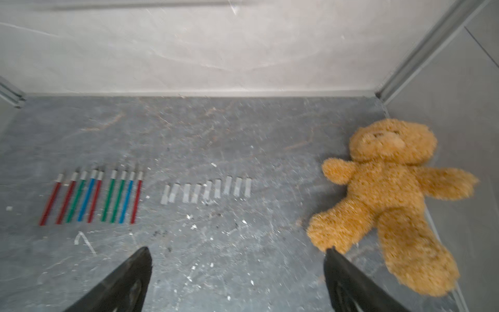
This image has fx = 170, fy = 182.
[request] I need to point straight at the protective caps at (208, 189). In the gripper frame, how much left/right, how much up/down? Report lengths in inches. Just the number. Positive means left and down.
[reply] [3.1, 6.3]
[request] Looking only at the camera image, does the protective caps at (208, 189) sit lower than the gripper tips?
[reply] no
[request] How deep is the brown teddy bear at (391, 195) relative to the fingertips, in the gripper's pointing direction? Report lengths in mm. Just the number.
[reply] 193
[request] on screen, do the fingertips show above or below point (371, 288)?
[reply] above
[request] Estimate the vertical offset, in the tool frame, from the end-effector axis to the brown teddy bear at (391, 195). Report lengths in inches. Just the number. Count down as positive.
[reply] 4.4
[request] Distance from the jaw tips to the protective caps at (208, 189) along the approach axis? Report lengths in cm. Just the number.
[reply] 27.1
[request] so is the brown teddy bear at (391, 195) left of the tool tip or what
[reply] no
